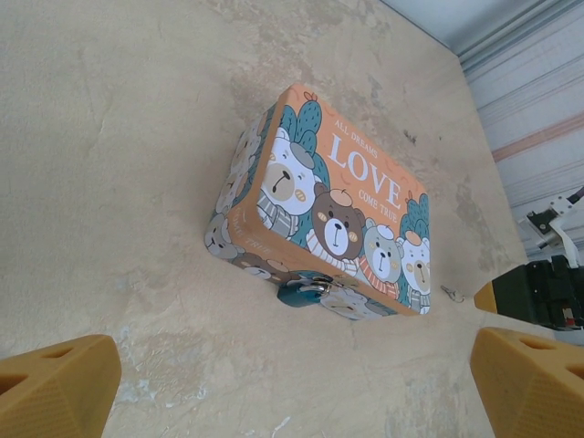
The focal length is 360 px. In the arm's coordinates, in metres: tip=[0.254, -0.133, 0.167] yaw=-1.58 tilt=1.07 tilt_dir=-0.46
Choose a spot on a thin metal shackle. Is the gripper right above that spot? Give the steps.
Thin metal shackle: at (319, 286)
Where the gripper would land: (123, 367)
Error right in the picture ≈ 0.115 m
Error up in the picture ≈ 0.059 m
Picture right, in the arm's axes = (cos(yaw), sin(yaw)) = (cos(-1.58), sin(-1.58)) = (-0.009, -1.000)
Picture up, in the arm's axes = (-sin(yaw), cos(yaw)) = (1.000, -0.009)
Move = error right × picture right + error up × picture up = 0.115 × (-0.009, -1.000) + 0.059 × (1.000, -0.009) = (0.058, -0.116) m
Goal = tip + move = (0.254, -0.133) + (0.058, -0.116) = (0.312, -0.249) m
Length of the move = √(0.058² + (-0.116)²) = 0.130 m
Lined up (within 0.02 m)? 0.130 ≥ 0.02, so no
